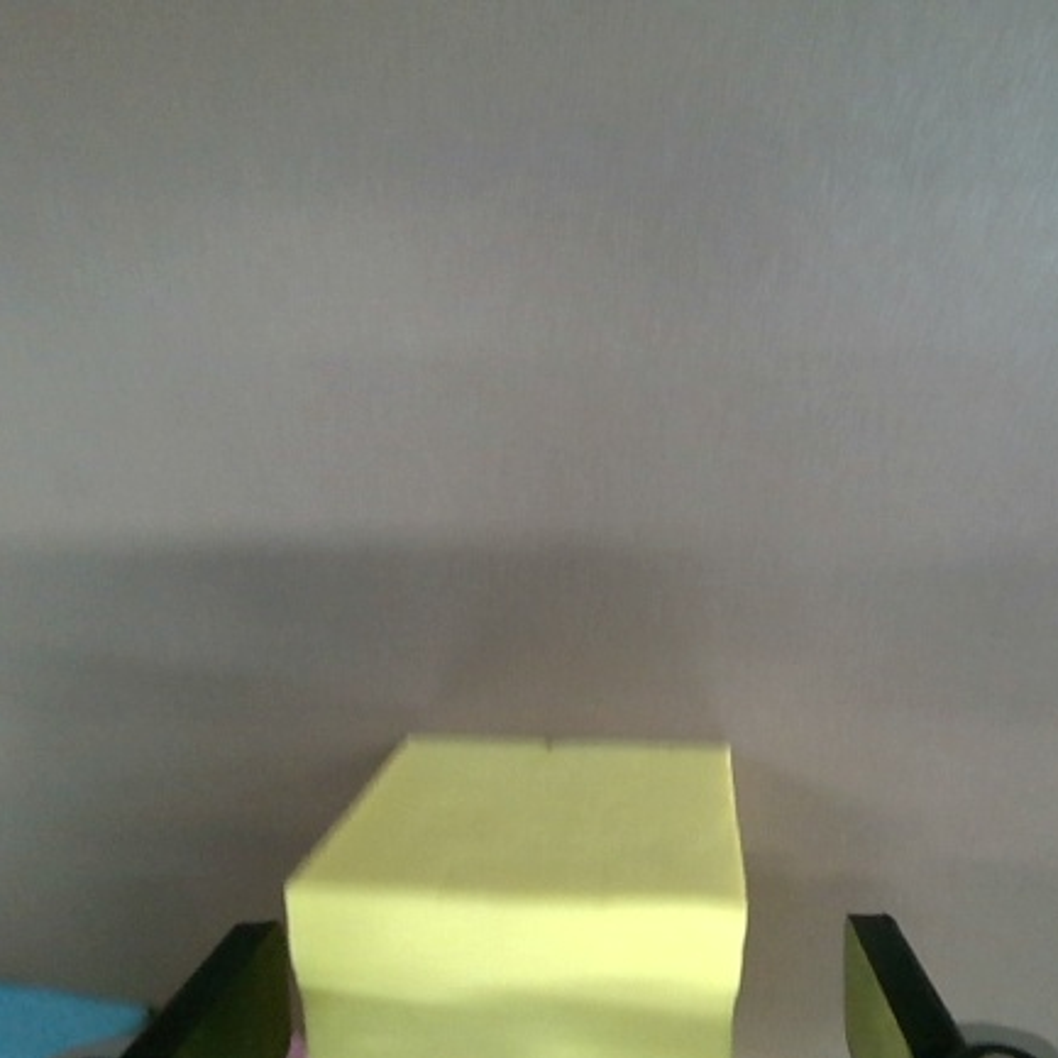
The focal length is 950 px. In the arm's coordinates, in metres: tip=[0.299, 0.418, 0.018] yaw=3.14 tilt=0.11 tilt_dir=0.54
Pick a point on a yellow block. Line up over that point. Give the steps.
Yellow block: at (529, 939)
Going straight down, the gripper lands at: (566, 934)
Error right in the picture ~ 0.003 m
Error up in the picture ~ 0.023 m
Picture right, in the arm's axes = (cos(yaw), sin(yaw)) = (cos(3.14), sin(3.14)) = (-1.000, 0.002)
Picture up, in the arm's axes = (-sin(yaw), cos(yaw)) = (-0.002, -1.000)
Move = error right * picture right + error up * picture up = 0.003 * (-1.000, 0.002) + 0.023 * (-0.002, -1.000) = (-0.003, -0.023) m
Goal = tip + move = (0.299, 0.418) + (-0.003, -0.023) = (0.296, 0.395) m
Distance to move = sqrt((-0.003)**2 + (-0.023)**2) = 0.023 m
Lined up to begin with (within 0.02 m)? 0.023 >= 0.02, so no
